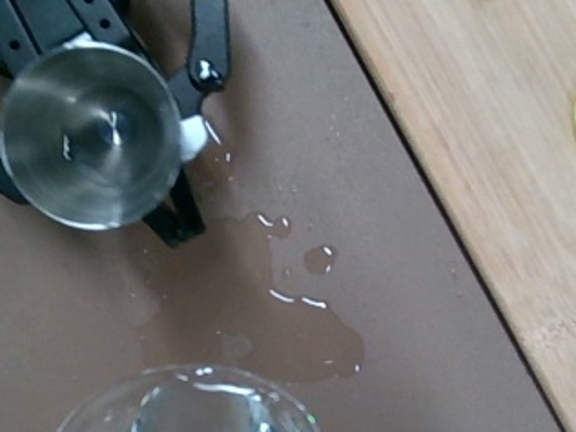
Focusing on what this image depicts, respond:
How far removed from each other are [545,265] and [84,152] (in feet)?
0.61

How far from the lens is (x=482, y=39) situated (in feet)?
0.92

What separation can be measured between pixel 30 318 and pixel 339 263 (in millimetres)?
145

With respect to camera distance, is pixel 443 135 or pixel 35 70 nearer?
pixel 35 70

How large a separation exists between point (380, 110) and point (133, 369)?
157 mm

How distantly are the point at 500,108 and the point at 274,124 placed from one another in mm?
92

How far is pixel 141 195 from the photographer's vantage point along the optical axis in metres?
0.17

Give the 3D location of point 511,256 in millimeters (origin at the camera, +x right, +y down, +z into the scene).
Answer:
(86, 16, 277)

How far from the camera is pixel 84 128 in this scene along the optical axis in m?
0.17

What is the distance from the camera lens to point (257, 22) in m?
0.31

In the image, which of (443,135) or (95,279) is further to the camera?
(95,279)

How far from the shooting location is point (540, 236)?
27.6cm

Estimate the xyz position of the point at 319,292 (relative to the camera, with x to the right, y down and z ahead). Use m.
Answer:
(0.013, 0.033, 0.303)

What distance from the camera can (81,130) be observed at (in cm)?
17.1

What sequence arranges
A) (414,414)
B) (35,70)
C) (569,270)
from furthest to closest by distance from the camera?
(414,414)
(569,270)
(35,70)

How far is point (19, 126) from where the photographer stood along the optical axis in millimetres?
165

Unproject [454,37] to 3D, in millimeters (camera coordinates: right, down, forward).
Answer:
(64, -68, 282)

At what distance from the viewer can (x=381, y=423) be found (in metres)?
0.30

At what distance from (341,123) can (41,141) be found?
0.527 feet

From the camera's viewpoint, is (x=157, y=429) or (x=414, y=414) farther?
(x=414, y=414)

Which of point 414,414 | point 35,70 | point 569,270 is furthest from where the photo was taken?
point 414,414

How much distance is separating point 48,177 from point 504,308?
18.6cm

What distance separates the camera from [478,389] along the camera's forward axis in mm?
294
